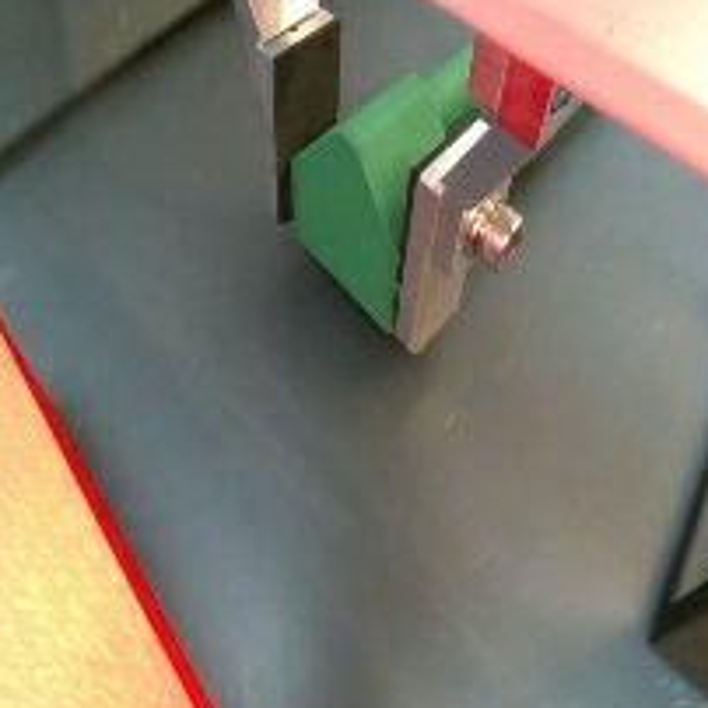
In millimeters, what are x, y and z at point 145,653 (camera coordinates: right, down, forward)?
(-28, 30, 70)

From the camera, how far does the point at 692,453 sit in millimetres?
146

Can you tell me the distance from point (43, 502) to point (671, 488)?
0.141m

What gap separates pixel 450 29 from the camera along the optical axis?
0.730 ft

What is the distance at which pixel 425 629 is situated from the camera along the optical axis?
0.403 ft

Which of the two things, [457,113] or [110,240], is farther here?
[110,240]

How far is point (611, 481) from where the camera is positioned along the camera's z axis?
141 millimetres

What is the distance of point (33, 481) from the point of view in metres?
0.079

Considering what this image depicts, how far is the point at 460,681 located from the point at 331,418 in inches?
2.20

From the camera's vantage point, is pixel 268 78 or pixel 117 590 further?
pixel 268 78

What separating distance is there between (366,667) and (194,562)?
43 millimetres

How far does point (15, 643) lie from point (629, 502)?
0.132 m

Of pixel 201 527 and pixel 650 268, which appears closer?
pixel 201 527

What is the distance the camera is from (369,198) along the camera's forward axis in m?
0.123

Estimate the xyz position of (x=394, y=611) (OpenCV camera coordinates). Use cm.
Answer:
(0.9, 4.4, 12.4)

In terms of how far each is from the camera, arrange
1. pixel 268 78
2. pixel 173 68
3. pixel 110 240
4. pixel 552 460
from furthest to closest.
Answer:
pixel 173 68, pixel 110 240, pixel 552 460, pixel 268 78

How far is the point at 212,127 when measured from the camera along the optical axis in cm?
19.1

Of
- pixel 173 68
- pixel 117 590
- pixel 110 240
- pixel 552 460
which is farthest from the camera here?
pixel 173 68

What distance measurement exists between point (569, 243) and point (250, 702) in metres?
0.135

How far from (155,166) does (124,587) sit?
13.3 centimetres

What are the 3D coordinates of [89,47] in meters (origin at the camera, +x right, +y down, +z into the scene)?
(-0.092, -0.080, 0.186)

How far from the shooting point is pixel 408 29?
22.1 centimetres

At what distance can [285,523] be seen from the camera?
131mm
